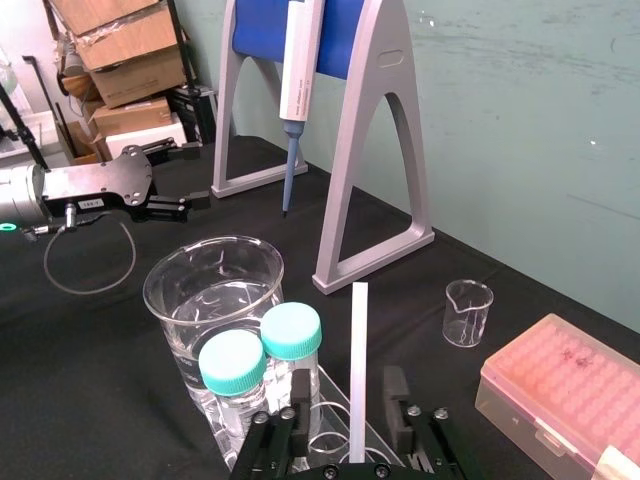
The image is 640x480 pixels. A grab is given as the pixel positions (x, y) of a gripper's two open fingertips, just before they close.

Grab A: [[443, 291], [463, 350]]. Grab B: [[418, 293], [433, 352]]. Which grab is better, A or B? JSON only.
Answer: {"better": "A", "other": "slips"}

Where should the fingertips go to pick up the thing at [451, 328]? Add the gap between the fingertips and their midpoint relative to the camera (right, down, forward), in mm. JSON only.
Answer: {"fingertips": [[430, 309], [499, 326]], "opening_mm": 60, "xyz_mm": [126, 64, 353]}

